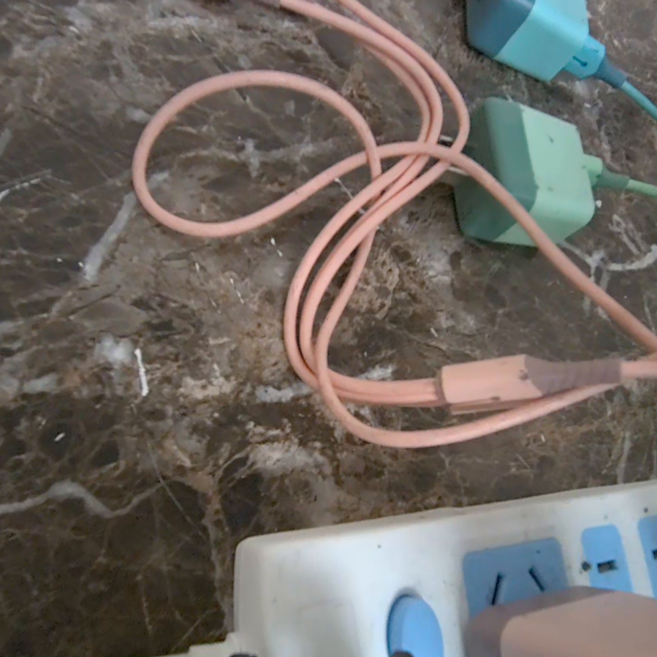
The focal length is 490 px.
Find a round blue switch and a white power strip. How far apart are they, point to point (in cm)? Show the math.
Round blue switch: pixel (415, 632), depth ≈ 11.1 cm
White power strip: pixel (322, 580), depth ≈ 10.9 cm
Gap in the image plane ≈ 2.4 cm
Depth gap = 11.1 − 10.9 = 0.2 cm
Straight-line distance = √(gap in the image plane² + depth gap²) = √(2.4² + 0.2²) = 2.4 cm
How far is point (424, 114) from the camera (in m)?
0.178
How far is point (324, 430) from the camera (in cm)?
15.0
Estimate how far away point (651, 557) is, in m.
0.148
